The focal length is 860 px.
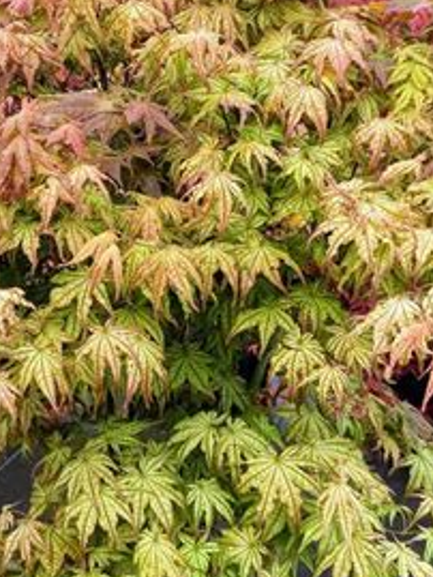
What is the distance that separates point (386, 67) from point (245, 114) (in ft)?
1.00

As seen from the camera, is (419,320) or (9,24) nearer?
(419,320)

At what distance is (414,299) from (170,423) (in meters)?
0.58

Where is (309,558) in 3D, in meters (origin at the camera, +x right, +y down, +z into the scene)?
(0.16, 0.48, 1.58)

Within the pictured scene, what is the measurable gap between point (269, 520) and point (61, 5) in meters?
0.94

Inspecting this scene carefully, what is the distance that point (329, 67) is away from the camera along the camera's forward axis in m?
1.42

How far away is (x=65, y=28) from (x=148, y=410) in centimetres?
75

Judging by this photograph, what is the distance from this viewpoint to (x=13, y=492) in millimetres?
3154

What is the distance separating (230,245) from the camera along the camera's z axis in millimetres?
1408

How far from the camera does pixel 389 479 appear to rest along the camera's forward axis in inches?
122

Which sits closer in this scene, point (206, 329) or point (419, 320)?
point (419, 320)

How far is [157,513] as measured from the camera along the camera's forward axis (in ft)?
4.69

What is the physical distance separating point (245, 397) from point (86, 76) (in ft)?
2.27

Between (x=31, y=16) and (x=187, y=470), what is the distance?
89 centimetres

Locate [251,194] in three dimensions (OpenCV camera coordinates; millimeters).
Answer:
(59, -161, 1455)

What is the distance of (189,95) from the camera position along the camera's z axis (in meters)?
1.44

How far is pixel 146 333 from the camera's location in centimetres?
140

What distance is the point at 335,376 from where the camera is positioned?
142cm

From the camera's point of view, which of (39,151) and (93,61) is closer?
(39,151)

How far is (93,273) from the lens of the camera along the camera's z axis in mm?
1288

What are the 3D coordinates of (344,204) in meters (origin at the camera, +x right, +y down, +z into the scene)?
(0.19, -0.13, 1.33)
